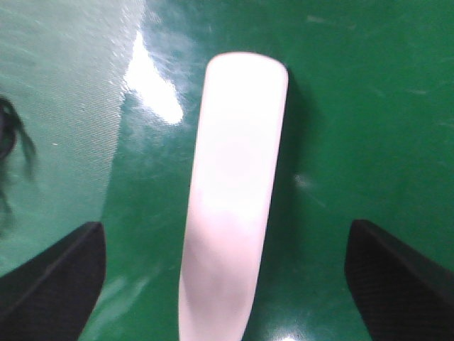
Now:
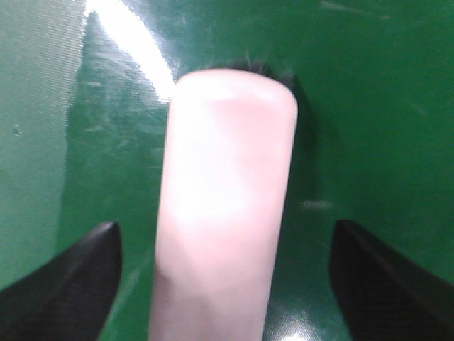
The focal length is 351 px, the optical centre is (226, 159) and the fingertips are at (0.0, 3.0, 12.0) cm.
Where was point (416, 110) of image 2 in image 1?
[377, 93]
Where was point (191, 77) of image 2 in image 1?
[218, 58]
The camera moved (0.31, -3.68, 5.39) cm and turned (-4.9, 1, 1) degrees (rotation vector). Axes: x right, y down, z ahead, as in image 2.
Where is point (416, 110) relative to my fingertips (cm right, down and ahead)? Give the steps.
Match in image 1: (377, 93)
Lens distortion: small
Corrected for the turn = (377, 93) rotated by (4.9, -1, -1) degrees = (371, 59)
Disparity in y = 59 - 110 = -51 px
Pixels from centre = 59 - 159 = -100 px
Depth = (focal length * move down - pixels from centre * move ahead) / disparity = (351 * (-3.68) - (-100) * 5.39) / (-51) = (-1291.68 - (-539)) / (-51) = -752.68 / (-51) = 14.8 cm
Right of the camera = (x - centre x) * depth / focal length = (416 - 226) * 14.8 / 351 = 8.0 cm
Down from the camera = (y - centre y) * depth / focal length = (110 - 159) * 14.8 / 351 = -2.1 cm
Offset = (right, down, depth) - fingertips = (8.0, -2.1, 14.8) - (0.0, 3.0, 12.0) = (8.0, -5.1, 2.8) cm
Would the fingertips close on that exact spot? no
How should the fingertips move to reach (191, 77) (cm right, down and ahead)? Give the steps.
Match in image 1: (218, 58)
Lens distortion: small
Corrected for the turn = (218, 58) rotated by (4.9, -1, -1) degrees = (209, 25)
Disparity in y = 25 - 77 = -52 px
Pixels from centre = 25 - 159 = -134 px
Depth = (focal length * move down - pixels from centre * move ahead) / disparity = (351 * (-3.68) - (-134) * 5.39) / (-52) = (-1291.68 - (-722.26)) / (-52) = -569.42 / (-52) = 11.0 cm
Right of the camera = (x - centre x) * depth / focal length = (191 - 226) * 11.0 / 351 = -1.1 cm
Down from the camera = (y - centre y) * depth / focal length = (77 - 159) * 11.0 / 351 = -2.6 cm
Offset = (right, down, depth) - fingertips = (-1.1, -2.6, 11.0) - (0.0, 3.0, 12.0) = (-1.1, -5.6, -1.0) cm
Would the fingertips close on that exact spot? no
